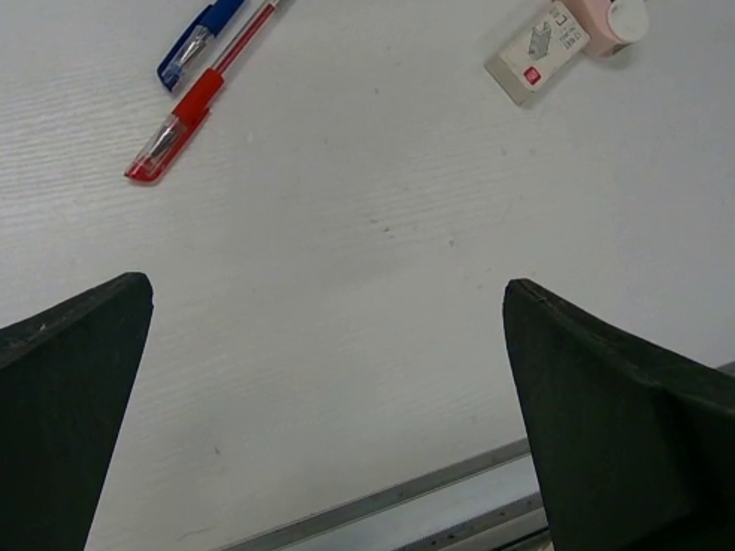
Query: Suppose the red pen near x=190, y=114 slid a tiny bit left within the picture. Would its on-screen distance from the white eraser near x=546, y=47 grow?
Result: yes
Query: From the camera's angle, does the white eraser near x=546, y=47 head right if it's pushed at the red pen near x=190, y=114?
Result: no
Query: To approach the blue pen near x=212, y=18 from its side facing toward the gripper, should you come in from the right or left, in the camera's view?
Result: right
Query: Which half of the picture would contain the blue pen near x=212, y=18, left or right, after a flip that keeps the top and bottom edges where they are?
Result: right
